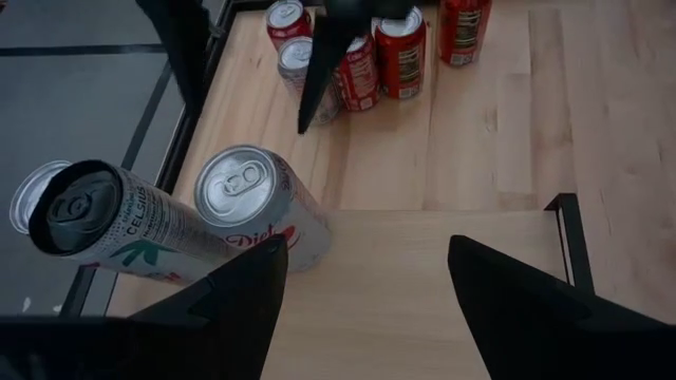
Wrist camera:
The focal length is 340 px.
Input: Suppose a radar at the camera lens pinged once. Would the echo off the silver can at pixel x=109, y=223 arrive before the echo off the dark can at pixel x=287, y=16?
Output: Yes.
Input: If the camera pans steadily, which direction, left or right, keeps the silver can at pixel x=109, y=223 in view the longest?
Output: Left.
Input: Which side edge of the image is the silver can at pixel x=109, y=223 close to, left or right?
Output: Left.
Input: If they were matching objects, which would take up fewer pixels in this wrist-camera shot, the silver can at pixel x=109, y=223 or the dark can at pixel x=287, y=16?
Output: The dark can.
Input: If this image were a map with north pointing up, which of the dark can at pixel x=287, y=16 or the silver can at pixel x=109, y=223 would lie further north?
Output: The dark can.
